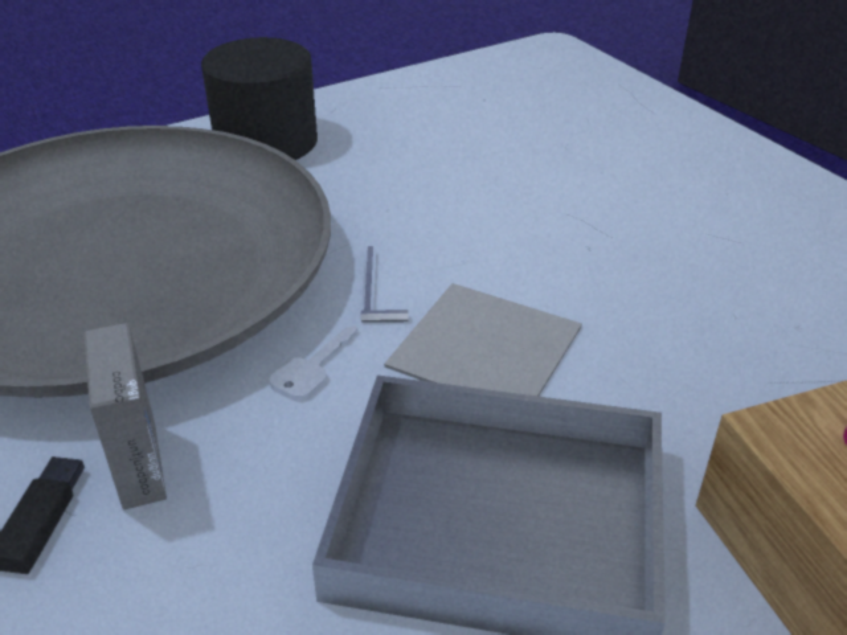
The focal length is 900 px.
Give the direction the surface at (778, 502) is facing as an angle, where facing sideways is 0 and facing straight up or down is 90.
0 degrees
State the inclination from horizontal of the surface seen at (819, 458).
0 degrees
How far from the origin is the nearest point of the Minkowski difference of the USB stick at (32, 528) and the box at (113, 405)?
1.1 cm
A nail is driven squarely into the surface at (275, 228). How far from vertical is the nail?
19 degrees
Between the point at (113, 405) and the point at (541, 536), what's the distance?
14.8 cm
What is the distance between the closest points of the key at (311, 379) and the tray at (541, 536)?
2.7 cm
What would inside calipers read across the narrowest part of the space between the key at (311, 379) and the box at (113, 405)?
4.7 cm
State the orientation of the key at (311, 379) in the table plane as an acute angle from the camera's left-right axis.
57 degrees
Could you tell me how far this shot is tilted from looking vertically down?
51 degrees
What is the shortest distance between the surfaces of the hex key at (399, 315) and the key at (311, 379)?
0.5 cm
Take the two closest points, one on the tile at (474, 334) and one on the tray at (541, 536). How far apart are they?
0.7 cm
